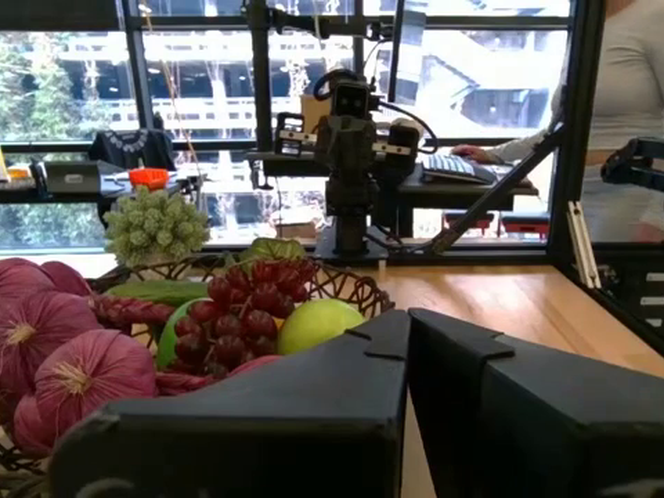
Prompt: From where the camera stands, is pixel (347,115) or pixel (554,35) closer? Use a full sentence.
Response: Comparing pixel (347,115) and pixel (554,35), the smaller distance from the camera belongs to pixel (347,115).

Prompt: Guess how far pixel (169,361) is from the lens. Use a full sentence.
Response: The distance between the camera and pixel (169,361) comes out to 0.34 m.

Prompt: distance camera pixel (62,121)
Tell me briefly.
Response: In camera coordinates, pixel (62,121) has a depth of 2.83 m.

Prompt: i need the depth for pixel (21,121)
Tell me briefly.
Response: Pixel (21,121) sits 2.84 m from the camera.

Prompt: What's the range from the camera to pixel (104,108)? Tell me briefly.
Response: The distance from the camera to pixel (104,108) is 2.81 m.

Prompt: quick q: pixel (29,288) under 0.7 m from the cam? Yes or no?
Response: yes

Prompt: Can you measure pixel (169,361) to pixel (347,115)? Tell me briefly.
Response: The distance of pixel (169,361) from pixel (347,115) is about 0.39 m.

